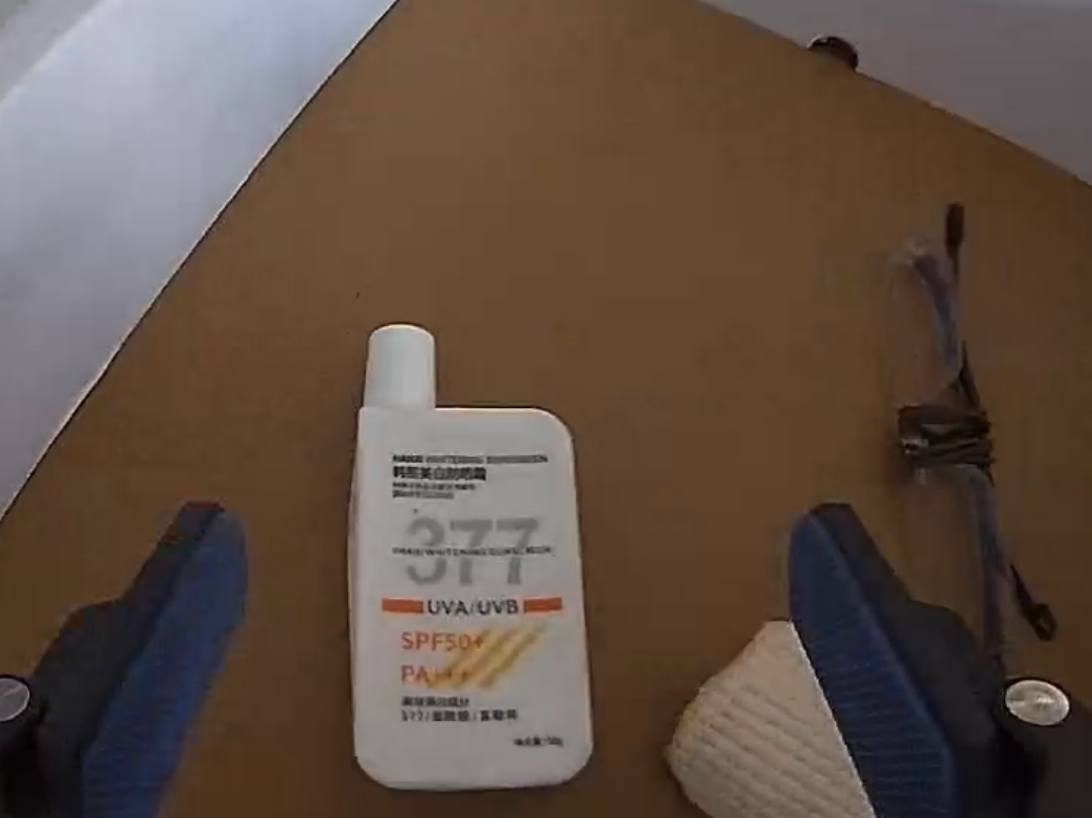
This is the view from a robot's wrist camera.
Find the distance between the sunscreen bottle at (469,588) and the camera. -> ~6.8 in
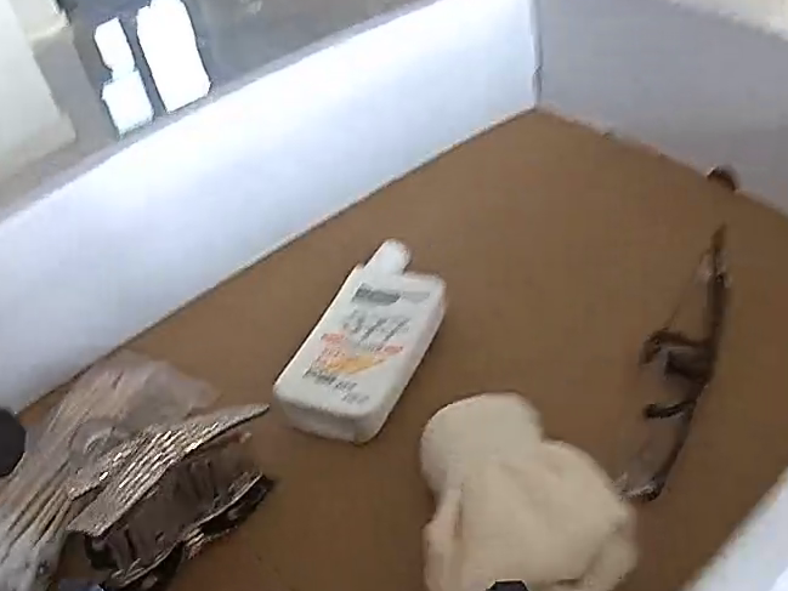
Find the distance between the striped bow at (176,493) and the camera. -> ~9.9 in
